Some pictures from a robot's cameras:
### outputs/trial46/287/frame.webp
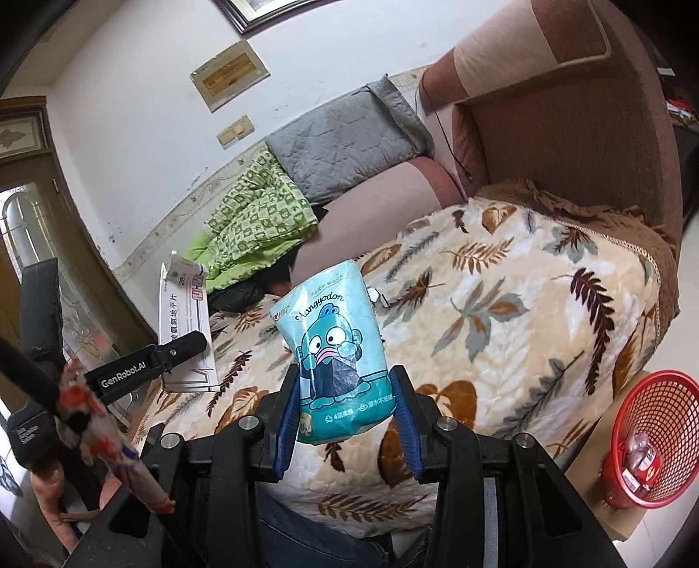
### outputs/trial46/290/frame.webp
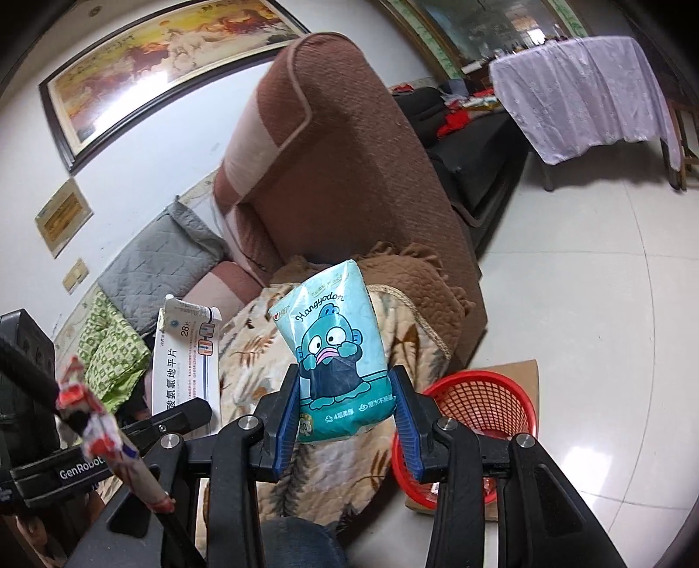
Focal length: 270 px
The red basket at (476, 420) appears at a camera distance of 417 mm.
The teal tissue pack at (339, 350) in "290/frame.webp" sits 108 mm from the camera.
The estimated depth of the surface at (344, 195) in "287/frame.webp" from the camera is 937 mm.
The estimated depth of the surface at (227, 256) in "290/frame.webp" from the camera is 1103 mm.
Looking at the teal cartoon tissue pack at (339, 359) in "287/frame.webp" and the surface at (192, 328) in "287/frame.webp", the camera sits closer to the teal cartoon tissue pack at (339, 359) in "287/frame.webp".
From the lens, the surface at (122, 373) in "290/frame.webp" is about 735 mm away.
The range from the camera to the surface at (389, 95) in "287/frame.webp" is 746 mm.
